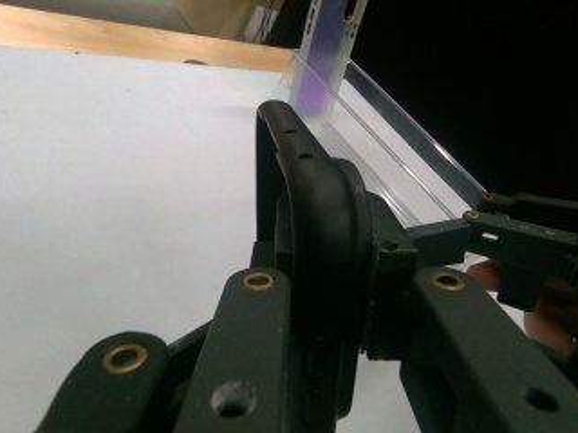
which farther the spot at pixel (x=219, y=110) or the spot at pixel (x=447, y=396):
the spot at pixel (x=219, y=110)
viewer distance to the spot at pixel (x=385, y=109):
44.0cm
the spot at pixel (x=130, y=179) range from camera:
27.4cm
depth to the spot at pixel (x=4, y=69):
28.6cm
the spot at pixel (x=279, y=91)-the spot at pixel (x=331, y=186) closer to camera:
the spot at pixel (x=331, y=186)
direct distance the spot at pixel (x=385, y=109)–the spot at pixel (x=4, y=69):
35.4cm
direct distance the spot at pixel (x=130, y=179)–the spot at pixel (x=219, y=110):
14.2cm
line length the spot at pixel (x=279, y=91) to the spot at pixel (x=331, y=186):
35.2cm
